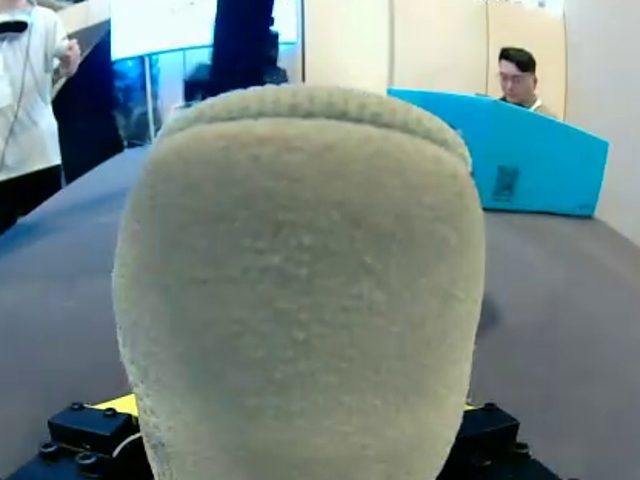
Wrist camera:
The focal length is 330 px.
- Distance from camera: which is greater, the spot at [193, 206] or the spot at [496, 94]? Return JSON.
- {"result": "spot at [496, 94]"}
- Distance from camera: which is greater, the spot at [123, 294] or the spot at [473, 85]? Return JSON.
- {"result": "spot at [473, 85]"}
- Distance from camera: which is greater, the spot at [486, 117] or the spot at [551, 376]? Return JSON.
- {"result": "spot at [486, 117]"}
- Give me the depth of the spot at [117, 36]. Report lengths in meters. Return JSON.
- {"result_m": 1.293}
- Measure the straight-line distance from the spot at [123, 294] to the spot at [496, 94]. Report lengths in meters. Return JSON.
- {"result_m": 2.792}
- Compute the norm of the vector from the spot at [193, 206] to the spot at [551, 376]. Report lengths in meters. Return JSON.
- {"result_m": 0.200}
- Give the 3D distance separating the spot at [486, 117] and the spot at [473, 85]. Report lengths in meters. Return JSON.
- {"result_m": 2.252}
